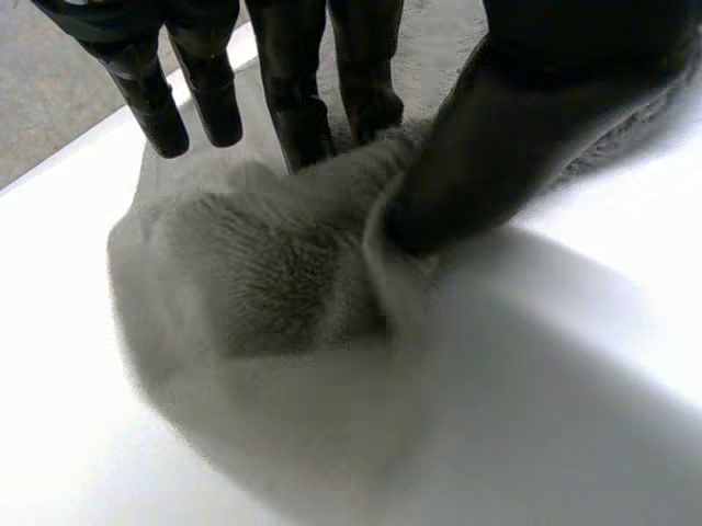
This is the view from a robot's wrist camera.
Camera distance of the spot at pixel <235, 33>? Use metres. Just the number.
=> 0.625
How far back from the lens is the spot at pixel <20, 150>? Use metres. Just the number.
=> 0.580
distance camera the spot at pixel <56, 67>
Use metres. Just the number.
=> 0.563
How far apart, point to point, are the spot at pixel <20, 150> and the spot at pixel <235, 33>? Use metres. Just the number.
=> 0.338
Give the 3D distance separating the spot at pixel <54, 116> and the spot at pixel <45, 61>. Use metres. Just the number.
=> 0.068
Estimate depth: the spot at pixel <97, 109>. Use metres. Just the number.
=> 0.603
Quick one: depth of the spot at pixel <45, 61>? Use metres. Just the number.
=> 0.555
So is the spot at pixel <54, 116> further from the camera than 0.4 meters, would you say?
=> Yes.
